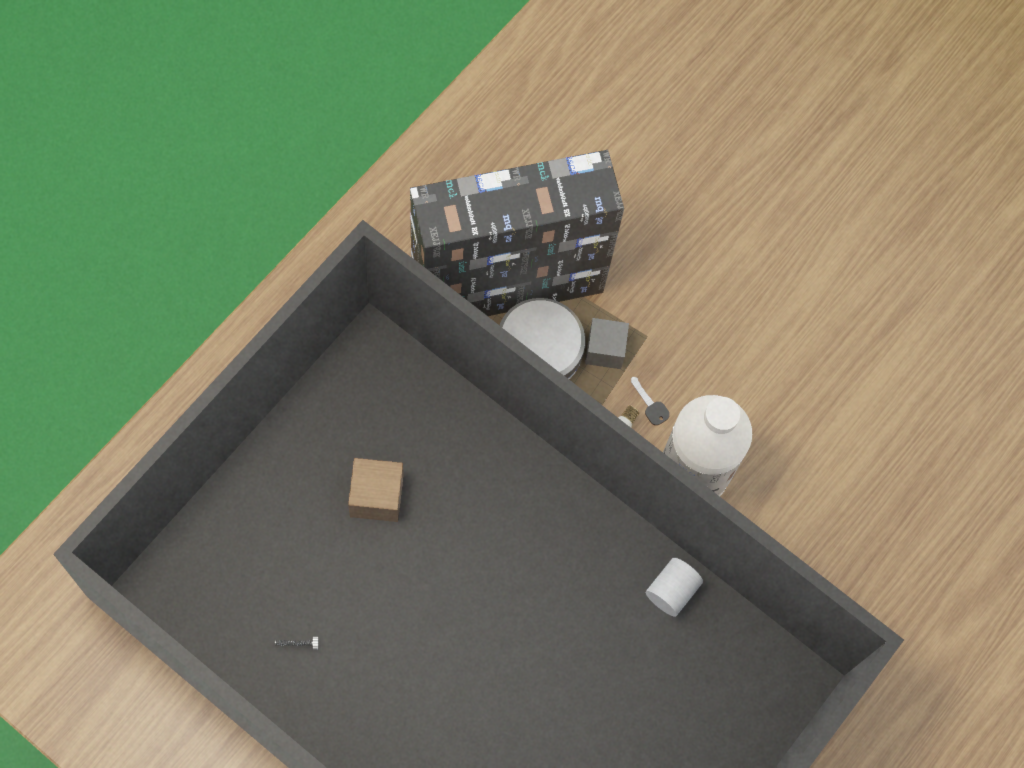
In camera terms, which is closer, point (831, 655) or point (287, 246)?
point (831, 655)

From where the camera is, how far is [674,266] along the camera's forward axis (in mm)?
1865

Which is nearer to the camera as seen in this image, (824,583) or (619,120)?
(824,583)

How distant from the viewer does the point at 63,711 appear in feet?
5.569

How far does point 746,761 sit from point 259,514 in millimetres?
506

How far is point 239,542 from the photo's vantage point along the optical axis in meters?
1.752

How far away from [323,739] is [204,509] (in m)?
0.245

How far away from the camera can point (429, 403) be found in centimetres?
180.5

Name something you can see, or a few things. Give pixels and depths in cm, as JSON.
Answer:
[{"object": "cylinder", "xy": [674, 587], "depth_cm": 172.1}, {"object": "block", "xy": [607, 343], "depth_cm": 179.6}]

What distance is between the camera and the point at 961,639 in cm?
175.7

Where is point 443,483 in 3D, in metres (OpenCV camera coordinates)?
(-0.065, 0.095, 1.780)

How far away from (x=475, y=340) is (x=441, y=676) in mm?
311

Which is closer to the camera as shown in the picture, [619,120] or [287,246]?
[619,120]

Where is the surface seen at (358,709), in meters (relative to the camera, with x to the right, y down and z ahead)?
(-0.140, 0.297, 1.707)

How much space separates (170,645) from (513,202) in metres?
0.483

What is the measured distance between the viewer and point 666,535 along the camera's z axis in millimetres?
1771

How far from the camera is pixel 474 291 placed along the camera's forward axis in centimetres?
176.4

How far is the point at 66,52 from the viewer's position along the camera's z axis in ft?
9.119
